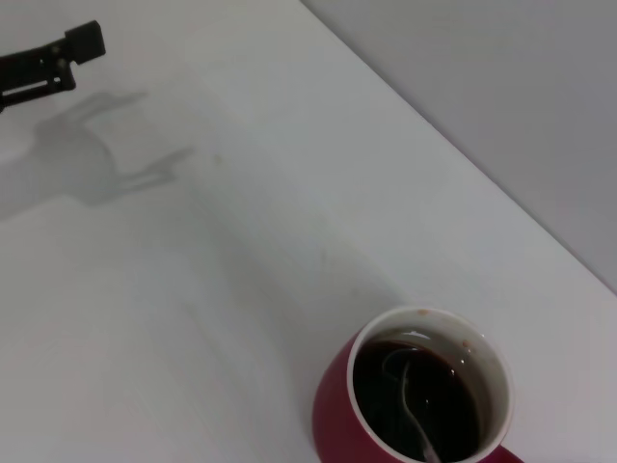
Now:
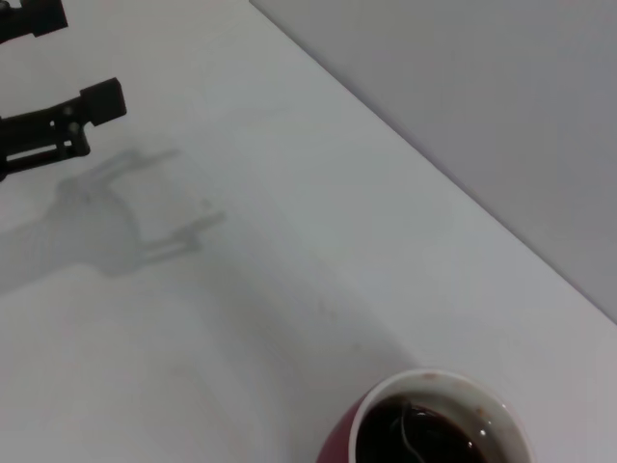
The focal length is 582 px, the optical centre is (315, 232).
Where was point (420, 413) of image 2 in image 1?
[412, 348]
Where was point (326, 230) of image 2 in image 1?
[328, 185]
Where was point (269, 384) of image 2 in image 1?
[273, 324]
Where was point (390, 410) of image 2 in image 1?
[384, 346]
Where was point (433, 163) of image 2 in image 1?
[431, 123]
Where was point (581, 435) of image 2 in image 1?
[559, 375]
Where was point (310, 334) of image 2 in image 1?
[312, 280]
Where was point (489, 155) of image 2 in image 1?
[484, 116]
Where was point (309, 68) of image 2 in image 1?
[314, 28]
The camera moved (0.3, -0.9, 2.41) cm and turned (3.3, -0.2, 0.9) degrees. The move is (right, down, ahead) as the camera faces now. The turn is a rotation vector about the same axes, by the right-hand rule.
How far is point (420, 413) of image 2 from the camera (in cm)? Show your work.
In image 1: (412, 348)
Lens distortion: small
Without the rotation = (412, 348) rotated by (-3.3, 0.2, -0.9) degrees = (417, 382)
Parallax in y = 382 - 413 = -31 px
Pixels from centre = 382 - 232 = 150 px
Depth = (focal length * move down - pixels from centre * move ahead) / parallax = (582 * (-0.9) - 150 * 2.41) / (-31) = (-523.8 - 361.5) / (-31) = -885.3 / (-31) = 28.6 cm
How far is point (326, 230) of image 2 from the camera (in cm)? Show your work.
In image 1: (328, 185)
Lens distortion: small
Without the rotation = (328, 185) rotated by (-3.3, 0.2, -0.9) degrees = (330, 218)
Parallax in y = 218 - 230 = -12 px
Pixels from centre = 218 - 232 = -14 px
Depth = (focal length * move down - pixels from centre * move ahead) / parallax = (582 * (-0.9) - (-14) * 2.41) / (-12) = (-523.8 - (-33.74)) / (-12) = -490.06 / (-12) = 40.8 cm
